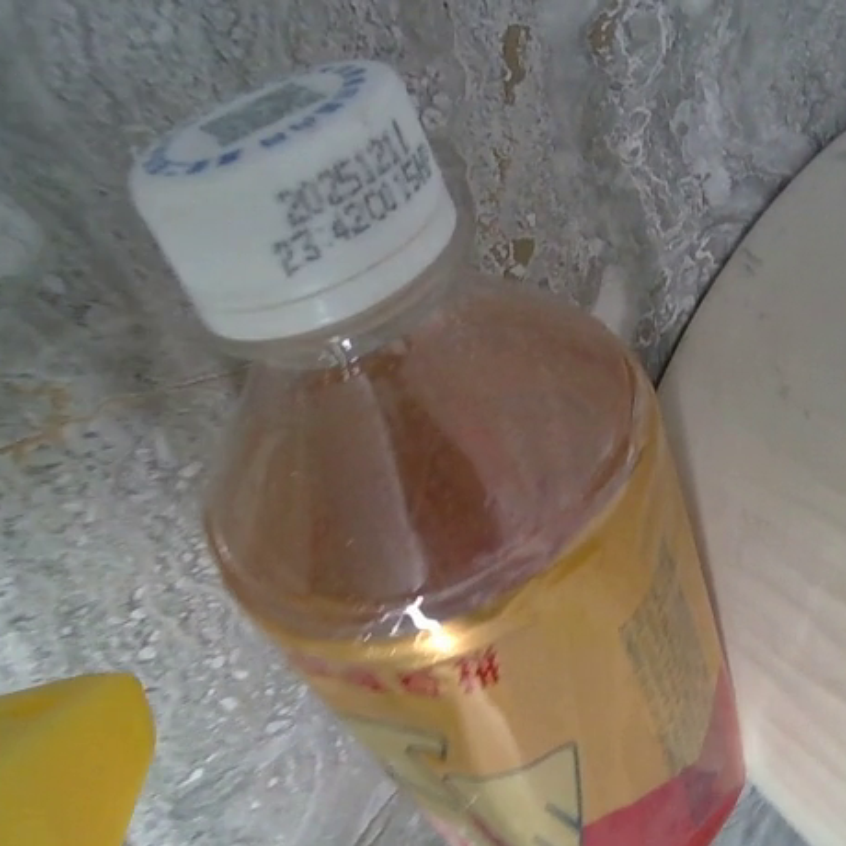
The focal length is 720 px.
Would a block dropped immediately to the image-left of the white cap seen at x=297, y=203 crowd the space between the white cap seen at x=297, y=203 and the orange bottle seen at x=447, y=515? no
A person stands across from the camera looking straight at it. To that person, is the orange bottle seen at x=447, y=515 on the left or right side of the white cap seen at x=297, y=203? left
